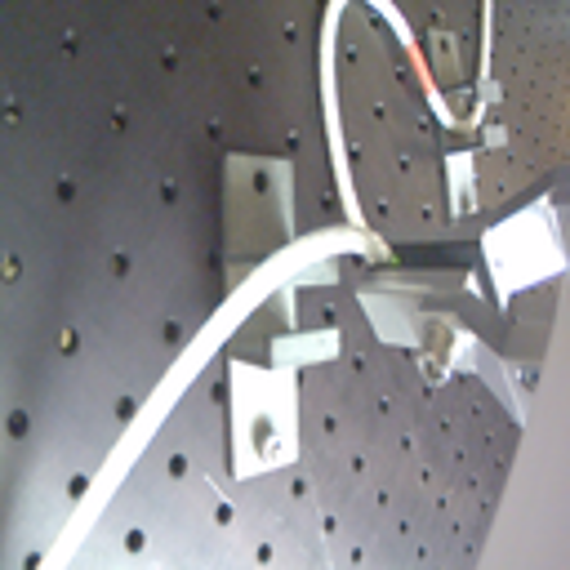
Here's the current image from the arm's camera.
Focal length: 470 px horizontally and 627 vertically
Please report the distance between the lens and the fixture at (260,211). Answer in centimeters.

around 16.4 cm

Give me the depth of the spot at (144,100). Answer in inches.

around 5.6 in

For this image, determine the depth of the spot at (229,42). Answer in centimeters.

around 16.1 cm

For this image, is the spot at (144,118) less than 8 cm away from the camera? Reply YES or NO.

NO

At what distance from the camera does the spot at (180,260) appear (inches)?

around 6.0 in

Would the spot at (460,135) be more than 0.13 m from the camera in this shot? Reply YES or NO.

YES

